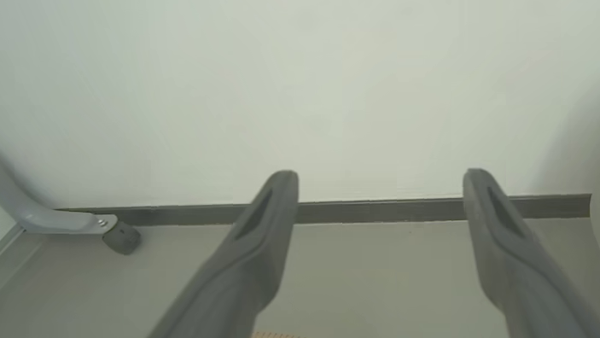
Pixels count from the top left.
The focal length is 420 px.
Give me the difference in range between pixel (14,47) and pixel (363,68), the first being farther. 16.1 cm.
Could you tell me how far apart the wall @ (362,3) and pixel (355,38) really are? 4.3 cm.
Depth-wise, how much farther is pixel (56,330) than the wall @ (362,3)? 30.3 cm.
